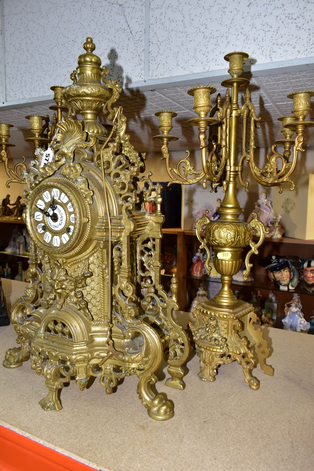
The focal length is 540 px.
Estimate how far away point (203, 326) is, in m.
0.965
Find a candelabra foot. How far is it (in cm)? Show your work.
Location: (229, 340)
Edge pixels: (198, 304), (259, 387)
Size in the image = sqrt((259 - 198)^2 + (387 - 304)^2) = 103 px
Actual size: about 17.8 cm
Depth = focal length * actual size / size in the image = 540 * 17.8 / 103 = 93.3 cm
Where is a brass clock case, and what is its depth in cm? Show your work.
Location: (77, 212)
Edge pixels: (48, 178), (72, 256)
Size in the image = sqrt((72 - 48)^2 + (256 - 178)^2) = 82 px
Actual size: about 12.9 cm
Depth = focal length * actual size / size in the image = 540 * 12.9 / 82 = 85.0 cm
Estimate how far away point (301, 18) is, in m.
0.816
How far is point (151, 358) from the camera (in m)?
0.845
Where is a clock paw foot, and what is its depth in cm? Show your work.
Location: (52, 386)
Edge pixels: (51, 409), (53, 359)
Size in the image = sqrt((53 - 51)^2 + (409 - 359)^2) = 50 px
Actual size: about 8.0 cm
Depth = focal length * actual size / size in the image = 540 * 8.0 / 50 = 86.4 cm
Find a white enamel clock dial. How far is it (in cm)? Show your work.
Location: (54, 217)
Edge pixels: (50, 186), (59, 251)
Size in the image = sqrt((59 - 50)^2 + (251 - 186)^2) = 66 px
Actual size: about 10.5 cm
Depth = focal length * actual size / size in the image = 540 * 10.5 / 66 = 85.9 cm
